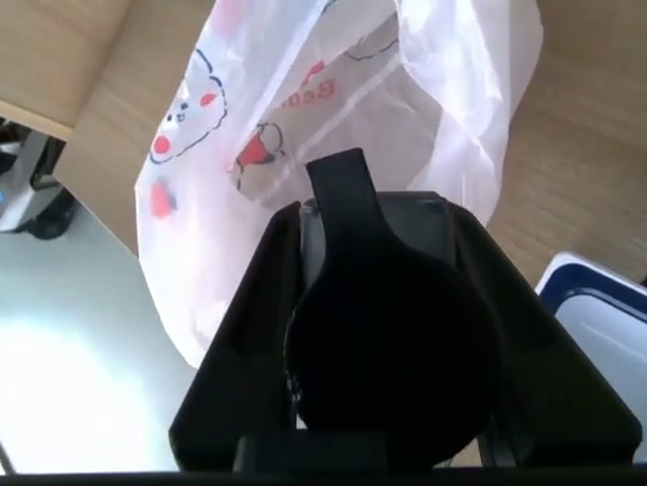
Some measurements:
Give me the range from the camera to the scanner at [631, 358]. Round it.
20 centimeters
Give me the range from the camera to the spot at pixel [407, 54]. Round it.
32 centimeters
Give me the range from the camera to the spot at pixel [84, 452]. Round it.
146 centimeters
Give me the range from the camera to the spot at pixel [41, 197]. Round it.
154 centimeters
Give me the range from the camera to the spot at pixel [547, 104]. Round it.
30 centimeters
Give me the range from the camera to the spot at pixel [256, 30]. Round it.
27 centimeters
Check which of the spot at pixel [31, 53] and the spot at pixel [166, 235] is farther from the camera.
the spot at pixel [31, 53]
